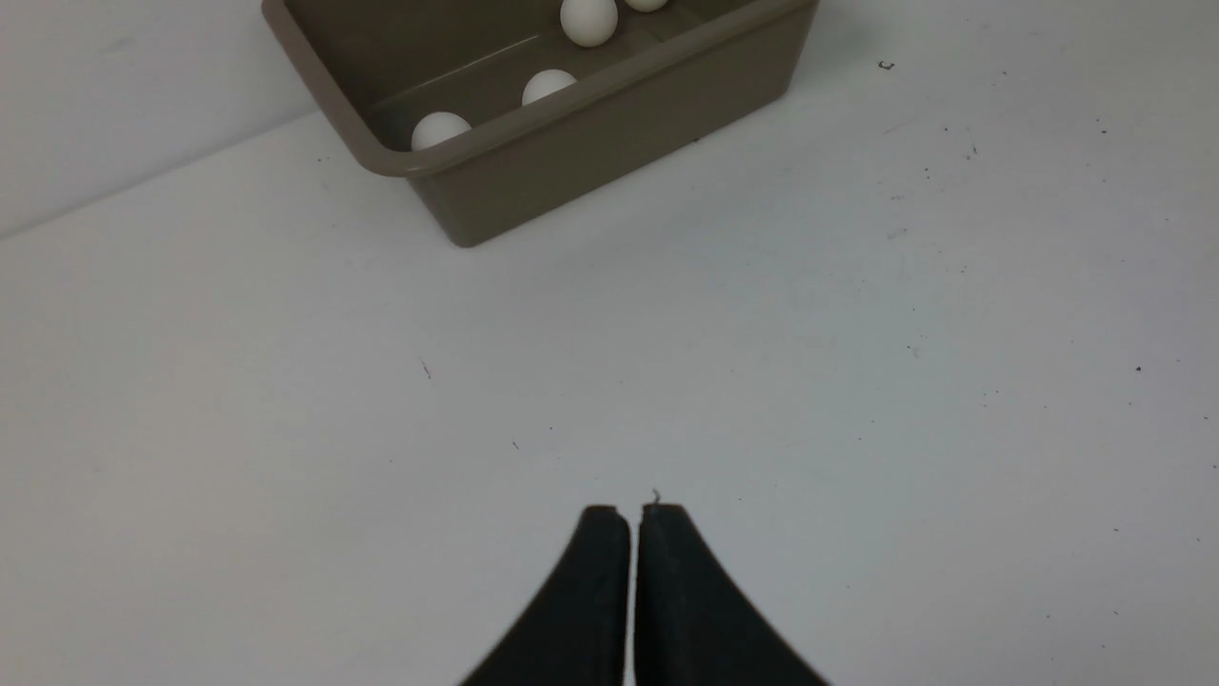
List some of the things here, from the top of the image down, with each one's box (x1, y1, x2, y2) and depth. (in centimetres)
- brown plastic bin: [263, 0, 817, 247]; 43.9 cm
- white egg: [522, 70, 576, 106]; 51.9 cm
- white egg: [411, 111, 471, 151]; 50.3 cm

